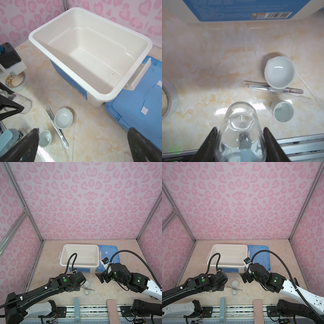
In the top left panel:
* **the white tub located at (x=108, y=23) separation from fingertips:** 329 mm
